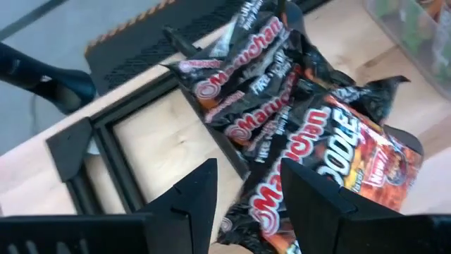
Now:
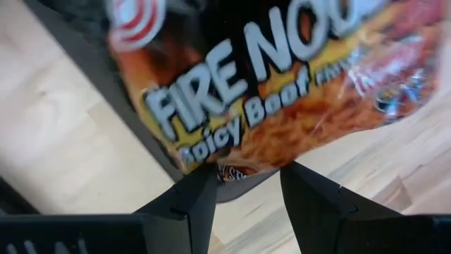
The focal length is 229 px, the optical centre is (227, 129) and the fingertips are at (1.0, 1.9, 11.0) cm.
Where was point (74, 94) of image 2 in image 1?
[199, 143]
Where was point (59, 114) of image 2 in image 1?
[187, 156]
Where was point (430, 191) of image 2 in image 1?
out of view
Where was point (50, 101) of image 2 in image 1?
[184, 147]
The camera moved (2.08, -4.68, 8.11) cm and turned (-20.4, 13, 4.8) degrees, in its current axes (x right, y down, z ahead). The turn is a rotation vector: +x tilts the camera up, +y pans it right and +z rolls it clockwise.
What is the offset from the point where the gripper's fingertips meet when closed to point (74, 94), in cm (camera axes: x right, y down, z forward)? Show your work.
Match in image 1: (199, 143)
Lens distortion: small
With the camera's turn undone = (199, 143) rotated by (20.4, -13, -4.8) degrees = (139, 63)
Shift in x = 139 - 74 = 65 px
Pixels from centre = 139 - 227 = -88 px
Depth = (focal length × move right - pixels from centre × move ahead) / shift = (229 × 2.08 - (-88) × 8.11) / 65 = (476.32 - (-713.68)) / 65 = 1190 / 65 = 18.3 cm
Right of the camera ≈ -12.4 cm
Down from the camera ≈ -2.8 cm
Offset = (right, down, depth) - fingertips = (-12.4, -2.8, 18.3) - (1.0, 1.9, 11.0) = (-13.4, -4.7, 7.3) cm
Is that point where the fingertips would close? no
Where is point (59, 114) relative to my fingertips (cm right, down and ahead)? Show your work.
Match in image 1: (187, 156)
Lens distortion: small
With the camera's turn undone = (187, 156) rotated by (20.4, -13, -4.8) degrees = (127, 78)
Shift in x = 127 - 59 = 68 px
Pixels from centre = 127 - 227 = -100 px
Depth = (focal length × move right - pixels from centre × move ahead) / shift = (229 × 2.08 - (-100) × 8.11) / 68 = (476.32 - (-811)) / 68 = 1287.32 / 68 = 18.9 cm
Right of the camera ≈ -14.0 cm
Down from the camera ≈ -1.2 cm
Offset = (right, down, depth) - fingertips = (-14.0, -1.2, 18.9) - (1.0, 1.9, 11.0) = (-15.0, -3.1, 7.9) cm
Is that point where the fingertips would close? no
